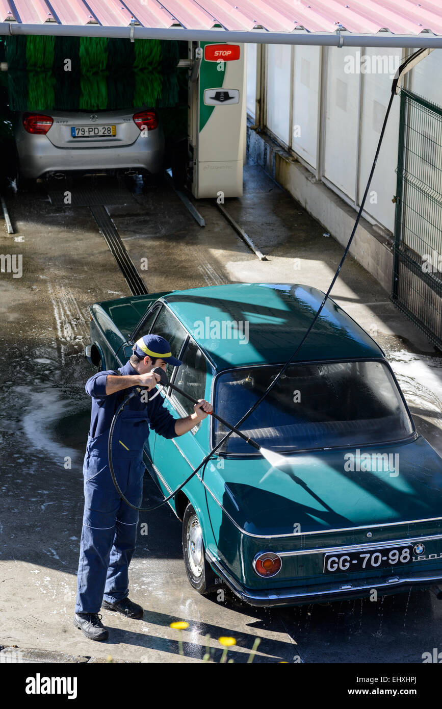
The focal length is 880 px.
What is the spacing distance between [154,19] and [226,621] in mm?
4535

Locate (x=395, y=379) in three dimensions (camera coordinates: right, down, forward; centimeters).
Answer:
(120, 17, 608)

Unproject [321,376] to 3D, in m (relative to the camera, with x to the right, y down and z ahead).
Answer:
(0.67, 0.14, 5.89)

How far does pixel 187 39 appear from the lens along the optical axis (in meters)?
6.66

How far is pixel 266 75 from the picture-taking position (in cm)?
1658

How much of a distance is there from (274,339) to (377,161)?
6259mm

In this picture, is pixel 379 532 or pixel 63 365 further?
pixel 63 365

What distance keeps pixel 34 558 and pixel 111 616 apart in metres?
0.79

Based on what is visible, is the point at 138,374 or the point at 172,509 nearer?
the point at 138,374

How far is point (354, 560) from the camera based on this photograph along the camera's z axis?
5.08 metres

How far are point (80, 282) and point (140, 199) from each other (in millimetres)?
3500

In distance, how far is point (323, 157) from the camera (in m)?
13.6

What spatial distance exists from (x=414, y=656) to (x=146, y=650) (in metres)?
1.56

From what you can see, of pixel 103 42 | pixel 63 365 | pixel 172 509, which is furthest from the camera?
pixel 103 42

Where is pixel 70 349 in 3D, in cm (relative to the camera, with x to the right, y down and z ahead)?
(-161, -6, 945)

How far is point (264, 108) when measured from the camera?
54.6ft

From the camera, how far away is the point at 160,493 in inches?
271

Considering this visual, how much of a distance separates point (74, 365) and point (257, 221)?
213 inches

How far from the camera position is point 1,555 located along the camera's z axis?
19.6ft

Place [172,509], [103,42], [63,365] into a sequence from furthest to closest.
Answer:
[103,42], [63,365], [172,509]

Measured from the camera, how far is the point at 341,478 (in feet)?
18.0
